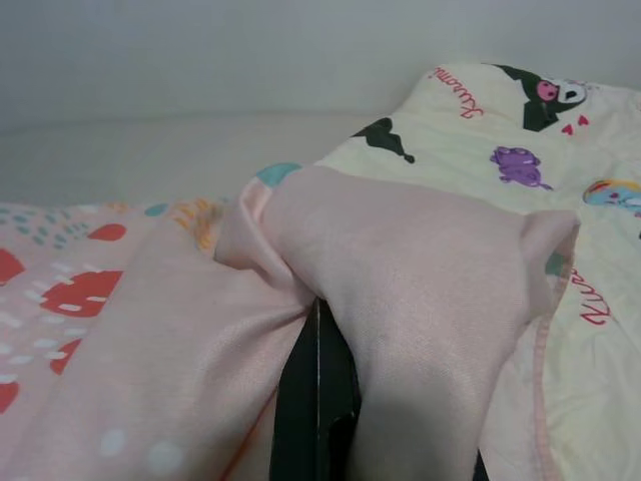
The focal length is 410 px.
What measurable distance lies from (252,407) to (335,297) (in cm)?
3.0

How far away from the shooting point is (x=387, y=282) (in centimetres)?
8.3

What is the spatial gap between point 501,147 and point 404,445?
0.744m

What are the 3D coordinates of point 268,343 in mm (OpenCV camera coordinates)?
(-12, 27, 98)

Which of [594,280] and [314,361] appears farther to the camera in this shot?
[594,280]

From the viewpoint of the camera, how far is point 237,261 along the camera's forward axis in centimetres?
13.2

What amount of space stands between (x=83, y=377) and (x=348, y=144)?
644mm

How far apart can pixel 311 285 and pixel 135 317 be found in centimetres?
4.7

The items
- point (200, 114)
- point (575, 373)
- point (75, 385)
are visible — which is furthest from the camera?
point (200, 114)

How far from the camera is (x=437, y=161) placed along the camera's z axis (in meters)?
0.686

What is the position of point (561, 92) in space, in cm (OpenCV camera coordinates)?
(47.7, -27.3, 77.9)

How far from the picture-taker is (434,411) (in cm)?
6.7

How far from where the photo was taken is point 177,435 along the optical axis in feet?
0.269

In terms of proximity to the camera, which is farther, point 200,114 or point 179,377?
point 200,114

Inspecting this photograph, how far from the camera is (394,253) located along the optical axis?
3.56 inches

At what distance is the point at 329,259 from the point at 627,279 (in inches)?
21.58

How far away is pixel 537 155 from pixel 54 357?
2.511 ft

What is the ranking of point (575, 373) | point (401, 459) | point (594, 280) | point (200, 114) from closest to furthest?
point (401, 459) < point (575, 373) < point (594, 280) < point (200, 114)

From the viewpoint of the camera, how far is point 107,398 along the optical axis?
3.35 inches

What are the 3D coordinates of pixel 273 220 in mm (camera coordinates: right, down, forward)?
(-13, -4, 125)

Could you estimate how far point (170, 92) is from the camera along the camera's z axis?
92.5 cm

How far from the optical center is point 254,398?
8.9 centimetres

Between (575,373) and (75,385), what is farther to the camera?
(575,373)
